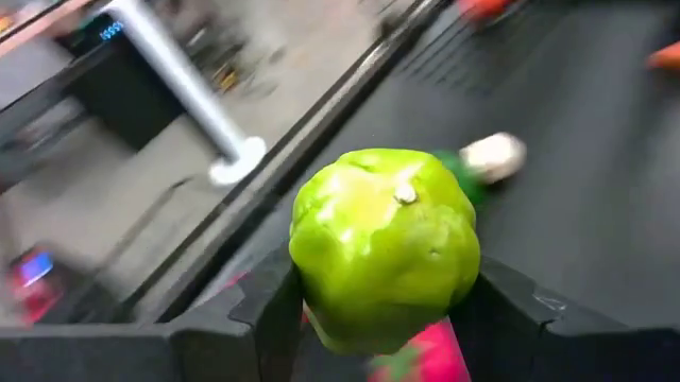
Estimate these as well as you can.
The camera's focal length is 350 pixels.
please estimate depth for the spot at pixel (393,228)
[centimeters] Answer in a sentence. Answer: Along the camera's viewing axis, the spot at pixel (393,228) is 7.2 centimeters out.
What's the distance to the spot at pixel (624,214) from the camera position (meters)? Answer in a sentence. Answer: The distance from the camera to the spot at pixel (624,214) is 0.316 meters.
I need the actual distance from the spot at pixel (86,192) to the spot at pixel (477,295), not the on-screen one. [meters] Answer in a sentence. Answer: The real-world distance between the spot at pixel (86,192) and the spot at pixel (477,295) is approximately 2.769 meters.
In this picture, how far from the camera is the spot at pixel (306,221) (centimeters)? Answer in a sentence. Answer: The camera sees the spot at pixel (306,221) at a depth of 8.4 centimeters.
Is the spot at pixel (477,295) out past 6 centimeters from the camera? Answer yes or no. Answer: Yes.
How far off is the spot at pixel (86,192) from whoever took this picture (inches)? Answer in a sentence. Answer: Seen from the camera, the spot at pixel (86,192) lies at a depth of 88.4 inches.
